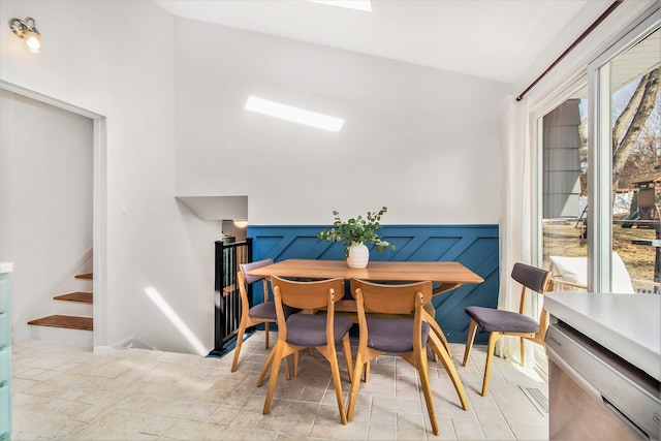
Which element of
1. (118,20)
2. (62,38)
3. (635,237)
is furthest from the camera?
(118,20)

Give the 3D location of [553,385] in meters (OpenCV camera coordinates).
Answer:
(0.63, 0.47, 0.81)

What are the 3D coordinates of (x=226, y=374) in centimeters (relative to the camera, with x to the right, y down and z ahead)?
(-79, 117, 215)

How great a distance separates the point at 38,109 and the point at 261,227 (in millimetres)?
2515

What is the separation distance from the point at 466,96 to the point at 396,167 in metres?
0.92

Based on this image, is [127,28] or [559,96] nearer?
[559,96]

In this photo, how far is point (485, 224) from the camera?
268cm

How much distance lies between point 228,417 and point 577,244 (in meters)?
2.47

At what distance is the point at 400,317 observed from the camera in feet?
7.20

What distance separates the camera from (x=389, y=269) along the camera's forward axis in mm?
2250

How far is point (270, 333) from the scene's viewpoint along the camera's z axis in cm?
294

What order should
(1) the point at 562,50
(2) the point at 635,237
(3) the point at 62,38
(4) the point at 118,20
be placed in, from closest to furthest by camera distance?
1. (2) the point at 635,237
2. (1) the point at 562,50
3. (3) the point at 62,38
4. (4) the point at 118,20

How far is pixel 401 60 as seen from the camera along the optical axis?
110 inches

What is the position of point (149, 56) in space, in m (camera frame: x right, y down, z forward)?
(-1.90, -1.72, 2.97)

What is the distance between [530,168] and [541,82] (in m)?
0.64

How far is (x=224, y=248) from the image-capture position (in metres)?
2.69

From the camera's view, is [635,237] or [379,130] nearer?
[635,237]

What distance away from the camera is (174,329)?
3291mm

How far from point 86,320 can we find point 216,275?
1572mm

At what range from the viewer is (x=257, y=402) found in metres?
1.81

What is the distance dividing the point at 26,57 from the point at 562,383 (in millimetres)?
3390

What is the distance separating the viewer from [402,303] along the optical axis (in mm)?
1543

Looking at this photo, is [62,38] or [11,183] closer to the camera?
[62,38]
